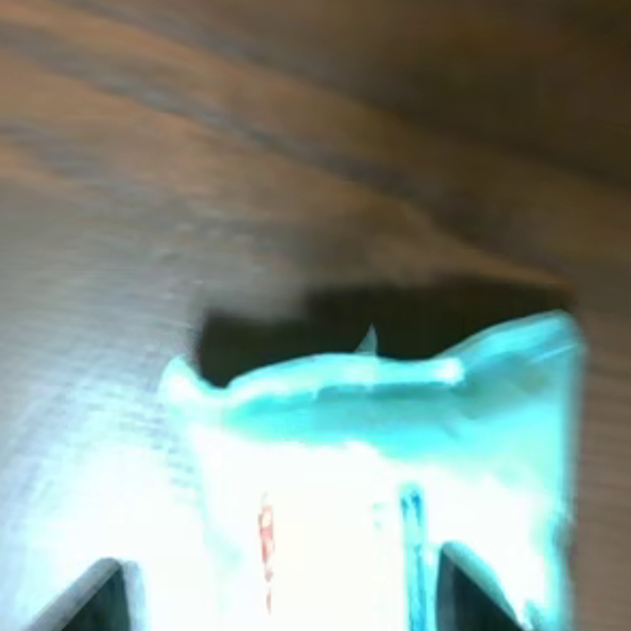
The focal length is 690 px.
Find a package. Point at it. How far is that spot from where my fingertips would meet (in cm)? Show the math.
Where the fingertips would meet: at (263, 611), depth ≈ 9.5 cm
Package: at (378, 457), depth ≈ 13.3 cm
Ahead = object depth − fingertip depth = 13.3 − 9.5 = 3.8 cm
Right of the fingertips ≈ 2.2 cm
Down from the fingertips ≈ -1.6 cm
Straight-line distance = √(ahead² + right² + down²) = √(3.8² + 2.2² + (-1.6)²) = 4.7 cm
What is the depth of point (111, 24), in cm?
13.9
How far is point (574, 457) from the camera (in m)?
0.15
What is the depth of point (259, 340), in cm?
15.2
